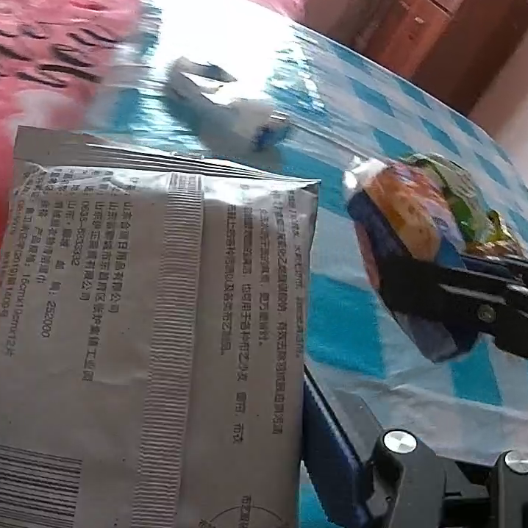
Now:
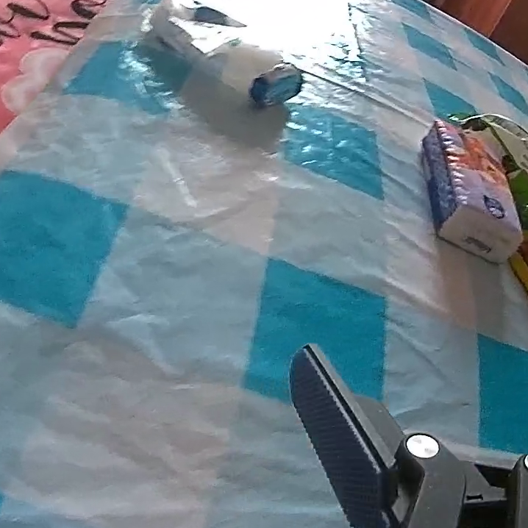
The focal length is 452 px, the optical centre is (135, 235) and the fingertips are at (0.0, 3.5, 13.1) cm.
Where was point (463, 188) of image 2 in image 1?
[417, 211]
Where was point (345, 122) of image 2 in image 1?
[320, 162]
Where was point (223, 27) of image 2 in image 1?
[221, 82]
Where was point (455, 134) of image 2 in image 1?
[406, 170]
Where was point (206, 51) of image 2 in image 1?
[219, 103]
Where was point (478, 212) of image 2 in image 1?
[430, 229]
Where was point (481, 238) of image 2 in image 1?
[435, 249]
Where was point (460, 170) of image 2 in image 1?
[413, 198]
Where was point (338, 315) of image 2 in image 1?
[343, 305]
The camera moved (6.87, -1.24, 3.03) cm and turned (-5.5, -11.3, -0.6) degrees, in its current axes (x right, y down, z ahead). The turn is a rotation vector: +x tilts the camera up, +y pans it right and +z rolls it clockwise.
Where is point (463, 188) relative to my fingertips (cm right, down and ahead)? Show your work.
Same point in image 1: (417, 211)
Lens distortion: large, but it mostly cancels out here
Corrected for the turn = (417, 211) rotated by (5.5, 11.3, 0.6) degrees = (565, 163)
Disparity in x = 565 − 463 = 102 px
Pixels from centre = 565 − 135 = 430 px
Depth = (focal length × move right − pixels from centre × move ahead) / disparity = (452 × 6.87 − 430 × 3.03) / 102 = (3105.24 − 1302.9) / 102 = 1802.34 / 102 = 17.7 cm
Right of the camera ≈ 16.0 cm
Down from the camera ≈ -2.3 cm
Offset = (right, down, depth) − fingertips = (16.0, -2.3, 17.7) − (0.0, 3.5, 13.1) = (16.0, -5.8, 4.6) cm
Is that point where the fingertips would close? no
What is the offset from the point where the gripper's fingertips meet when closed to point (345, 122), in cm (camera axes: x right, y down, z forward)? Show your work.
Same point in image 1: (320, 162)
Lens distortion: large, but it mostly cancels out here
Corrected for the turn = (320, 162) rotated by (5.5, 11.3, 0.6) degrees = (442, 108)
Disparity in x = 442 − 345 = 97 px
Pixels from centre = 442 − 135 = 307 px
Depth = (focal length × move right − pixels from centre × move ahead) / disparity = (452 × 6.87 − 307 × 3.03) / 97 = (3105.24 − 930.21) / 97 = 2175.03 / 97 = 22.4 cm
Right of the camera ≈ 11.5 cm
Down from the camera ≈ -6.2 cm
Offset = (right, down, depth) − fingertips = (11.5, -6.2, 22.4) − (0.0, 3.5, 13.1) = (11.5, -9.7, 9.3) cm
Is that point where the fingertips would close? no
